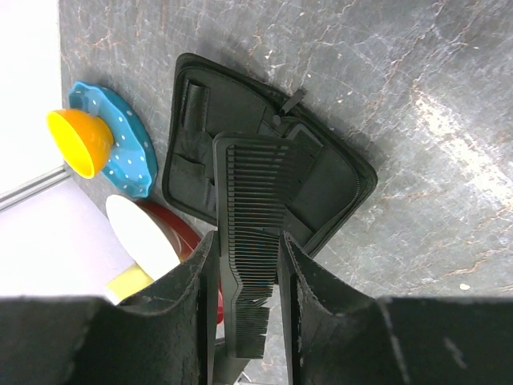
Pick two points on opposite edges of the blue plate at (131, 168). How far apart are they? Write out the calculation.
Physical size ≈ 18.1 cm
Edge pixels: (91, 84), (145, 196)
Size in the image = √((145 - 91)² + (196 - 84)²) = 124 px
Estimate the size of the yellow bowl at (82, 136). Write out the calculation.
Physical size ≈ 9.6 cm
Edge pixels: (66, 109), (101, 168)
Size in the image = √((101 - 66)² + (168 - 109)²) = 69 px
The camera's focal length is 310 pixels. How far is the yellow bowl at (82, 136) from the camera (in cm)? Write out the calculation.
Depth = focal length × physical size / size in the image = 310 × 9.6 / 69 = 43.1 cm
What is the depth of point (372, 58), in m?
0.220
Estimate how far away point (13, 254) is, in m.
0.719
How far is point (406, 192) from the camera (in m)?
0.258
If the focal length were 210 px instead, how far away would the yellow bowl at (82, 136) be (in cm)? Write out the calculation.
Depth = focal length × physical size / size in the image = 210 × 9.6 / 69 = 29.2 cm
